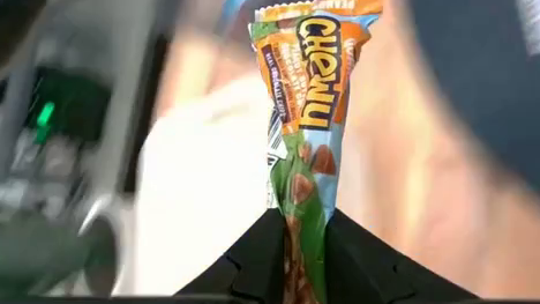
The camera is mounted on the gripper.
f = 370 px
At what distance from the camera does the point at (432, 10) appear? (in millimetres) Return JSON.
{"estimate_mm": 220}

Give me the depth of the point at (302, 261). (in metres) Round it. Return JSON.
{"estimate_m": 0.09}

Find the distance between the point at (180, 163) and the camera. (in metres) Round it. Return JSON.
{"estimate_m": 0.27}

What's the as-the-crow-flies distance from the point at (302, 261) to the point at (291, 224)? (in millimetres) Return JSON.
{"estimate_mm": 9}

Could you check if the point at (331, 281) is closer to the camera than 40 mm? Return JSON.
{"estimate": false}

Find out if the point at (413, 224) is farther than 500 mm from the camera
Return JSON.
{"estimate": false}

